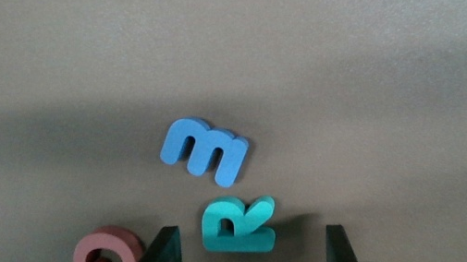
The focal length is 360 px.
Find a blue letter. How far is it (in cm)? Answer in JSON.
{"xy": [210, 139], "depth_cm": 16.0}
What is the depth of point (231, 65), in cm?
16.3
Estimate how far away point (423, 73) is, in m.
0.160
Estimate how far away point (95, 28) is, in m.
0.164
